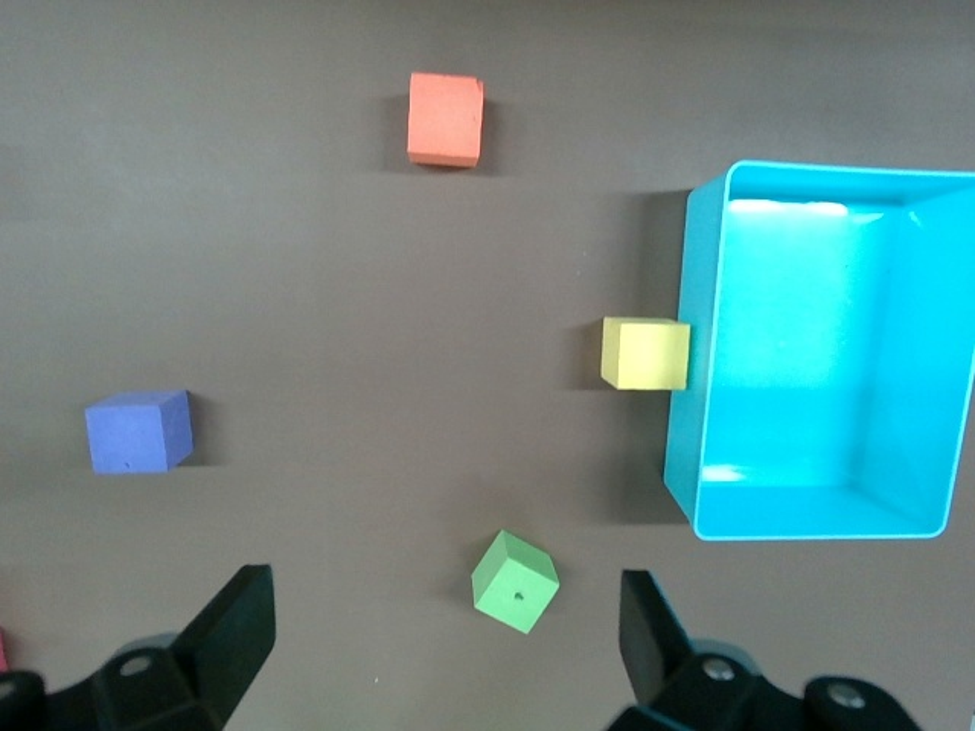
For the fingers to line up with the orange block near [445, 102], the hand should shift 2.3 centimetres left.
To be level with the sky-blue block near [140, 433], the gripper must still advance 33.9 centimetres.
The forward offset of the orange block near [445, 102] from the gripper's fingertips along the tool axis is 34.0 centimetres.
